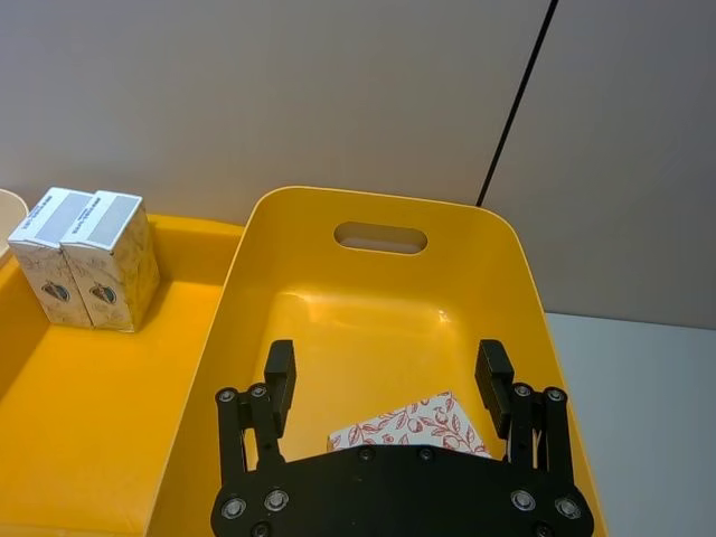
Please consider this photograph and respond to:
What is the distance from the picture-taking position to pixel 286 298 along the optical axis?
413mm

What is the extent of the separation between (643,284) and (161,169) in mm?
440

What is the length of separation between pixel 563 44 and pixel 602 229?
16.7 cm

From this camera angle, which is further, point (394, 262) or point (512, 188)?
point (394, 262)

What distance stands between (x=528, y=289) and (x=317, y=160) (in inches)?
7.11

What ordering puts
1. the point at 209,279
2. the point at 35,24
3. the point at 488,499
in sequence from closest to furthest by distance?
the point at 488,499, the point at 35,24, the point at 209,279

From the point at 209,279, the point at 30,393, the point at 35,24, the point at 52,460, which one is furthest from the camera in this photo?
the point at 209,279

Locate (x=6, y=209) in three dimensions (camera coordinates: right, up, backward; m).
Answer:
(-0.301, 0.050, -0.370)

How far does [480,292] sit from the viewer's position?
1.263 ft

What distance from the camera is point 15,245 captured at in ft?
0.976

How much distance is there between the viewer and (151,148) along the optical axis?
334mm

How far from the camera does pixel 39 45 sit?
0.283 metres

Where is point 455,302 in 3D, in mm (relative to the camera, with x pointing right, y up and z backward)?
(90, -32, -416)

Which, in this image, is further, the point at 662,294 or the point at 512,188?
the point at 662,294

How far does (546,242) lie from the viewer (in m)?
0.380

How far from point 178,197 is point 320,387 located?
19.8cm

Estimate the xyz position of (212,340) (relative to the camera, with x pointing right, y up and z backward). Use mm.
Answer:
(-85, -42, -252)

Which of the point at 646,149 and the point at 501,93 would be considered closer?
the point at 501,93

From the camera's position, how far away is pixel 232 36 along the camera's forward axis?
10.73 inches

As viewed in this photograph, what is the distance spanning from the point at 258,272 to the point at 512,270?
198 mm

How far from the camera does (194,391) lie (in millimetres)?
228

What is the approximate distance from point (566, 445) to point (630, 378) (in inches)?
13.15

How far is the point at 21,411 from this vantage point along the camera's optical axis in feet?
1.039
